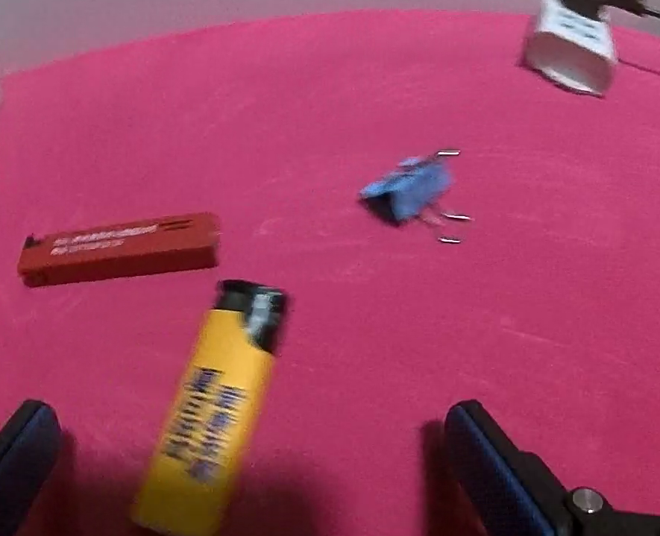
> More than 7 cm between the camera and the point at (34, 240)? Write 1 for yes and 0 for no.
1
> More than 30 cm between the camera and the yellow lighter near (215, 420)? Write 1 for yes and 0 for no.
0
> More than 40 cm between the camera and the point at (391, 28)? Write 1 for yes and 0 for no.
0
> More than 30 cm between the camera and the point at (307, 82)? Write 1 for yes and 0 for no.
0
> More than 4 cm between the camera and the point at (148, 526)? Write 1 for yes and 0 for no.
1
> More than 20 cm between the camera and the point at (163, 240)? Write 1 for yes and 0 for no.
0
